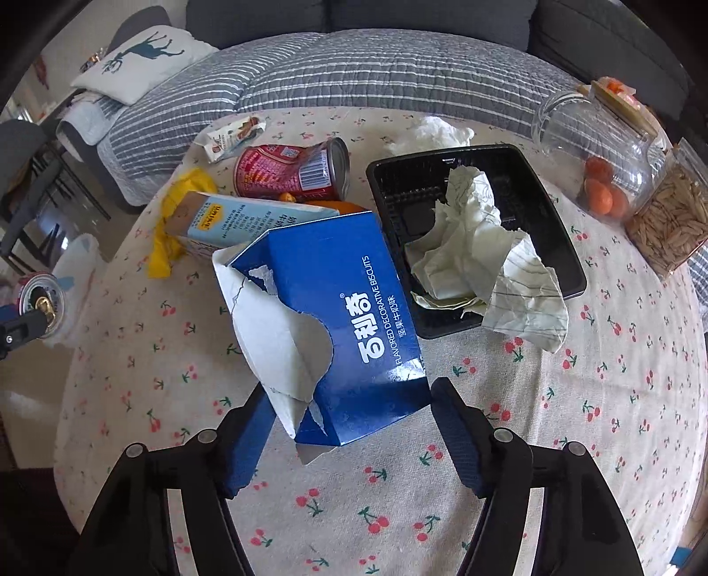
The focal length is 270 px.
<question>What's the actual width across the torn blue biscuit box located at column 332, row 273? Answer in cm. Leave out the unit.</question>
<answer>6.5</answer>
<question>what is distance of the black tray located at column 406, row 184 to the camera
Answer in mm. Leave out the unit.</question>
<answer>163</answer>
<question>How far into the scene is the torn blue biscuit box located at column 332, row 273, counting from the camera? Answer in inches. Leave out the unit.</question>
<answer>4.0</answer>
